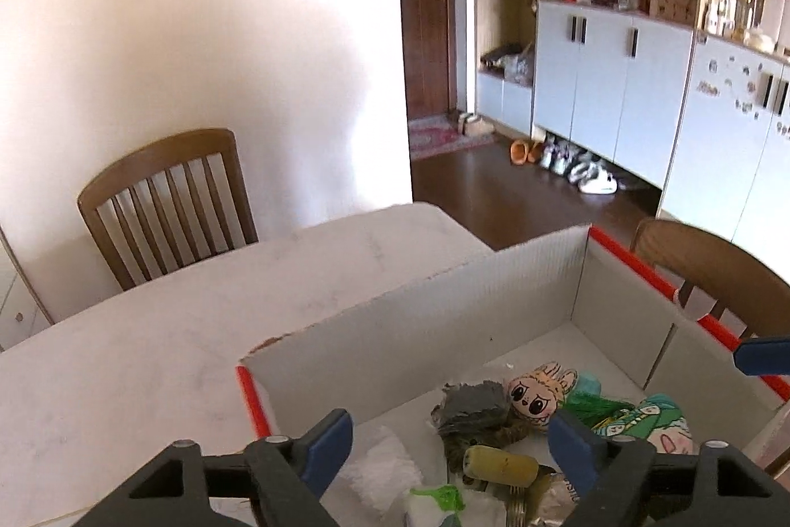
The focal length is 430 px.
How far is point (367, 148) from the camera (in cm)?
121.6
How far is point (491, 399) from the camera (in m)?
0.294
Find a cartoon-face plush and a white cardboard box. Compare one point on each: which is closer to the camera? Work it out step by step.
Cartoon-face plush: at (536, 393), depth: about 30.3 cm
White cardboard box: at (567, 296), depth: about 36.7 cm
Compare the depths: 30.3 < 36.7
Closer: cartoon-face plush
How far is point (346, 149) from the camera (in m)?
1.179
